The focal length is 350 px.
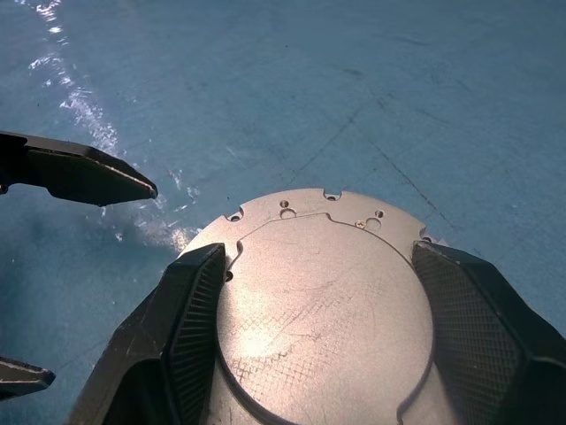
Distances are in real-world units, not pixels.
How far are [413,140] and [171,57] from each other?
0.708ft

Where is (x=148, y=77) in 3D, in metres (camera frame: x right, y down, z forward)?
(-0.106, -0.111, 0.283)

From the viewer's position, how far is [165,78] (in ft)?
0.921

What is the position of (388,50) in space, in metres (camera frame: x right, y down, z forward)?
(0.094, -0.138, 0.295)

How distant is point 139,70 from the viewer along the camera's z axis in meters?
0.291

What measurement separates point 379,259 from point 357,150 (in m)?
0.130

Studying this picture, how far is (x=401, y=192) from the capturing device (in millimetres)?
194

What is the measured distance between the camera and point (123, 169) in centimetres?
15.0

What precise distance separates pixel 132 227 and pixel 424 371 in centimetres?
15.3

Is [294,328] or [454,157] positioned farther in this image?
[454,157]

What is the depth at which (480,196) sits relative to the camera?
0.190 metres

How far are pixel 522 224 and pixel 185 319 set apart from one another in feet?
0.586

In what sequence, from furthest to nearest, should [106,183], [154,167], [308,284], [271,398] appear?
[154,167] > [106,183] > [308,284] > [271,398]

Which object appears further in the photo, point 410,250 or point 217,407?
point 410,250

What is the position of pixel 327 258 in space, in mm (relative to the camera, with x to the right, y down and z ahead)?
(14, 13, 102)

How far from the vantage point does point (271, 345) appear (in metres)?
0.085

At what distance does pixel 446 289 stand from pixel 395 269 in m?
0.016

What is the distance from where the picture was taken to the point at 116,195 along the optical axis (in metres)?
0.154

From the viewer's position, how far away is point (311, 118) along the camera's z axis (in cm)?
24.0

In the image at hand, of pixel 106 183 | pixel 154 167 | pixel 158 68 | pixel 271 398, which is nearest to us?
pixel 271 398

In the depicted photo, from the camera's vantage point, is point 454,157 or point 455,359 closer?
point 455,359

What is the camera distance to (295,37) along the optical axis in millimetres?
316

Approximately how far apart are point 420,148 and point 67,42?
1.119ft
